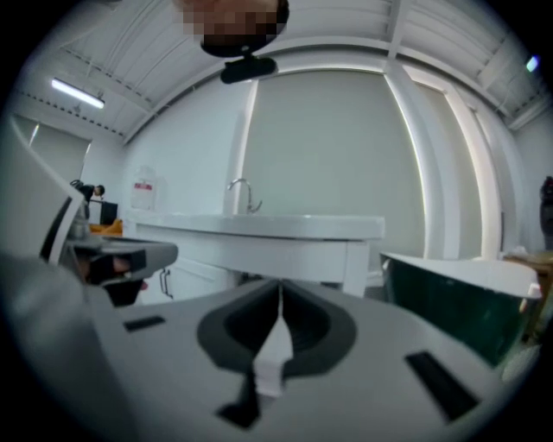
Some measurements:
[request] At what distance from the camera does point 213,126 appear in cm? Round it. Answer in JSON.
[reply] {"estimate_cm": 102}
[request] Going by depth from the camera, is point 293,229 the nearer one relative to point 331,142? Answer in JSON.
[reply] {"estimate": true}
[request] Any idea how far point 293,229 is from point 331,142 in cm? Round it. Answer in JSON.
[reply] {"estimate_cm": 96}
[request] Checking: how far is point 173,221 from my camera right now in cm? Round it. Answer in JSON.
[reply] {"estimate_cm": 36}
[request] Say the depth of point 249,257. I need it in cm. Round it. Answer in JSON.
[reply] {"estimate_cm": 31}
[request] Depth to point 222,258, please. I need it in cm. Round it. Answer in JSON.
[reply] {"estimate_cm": 33}
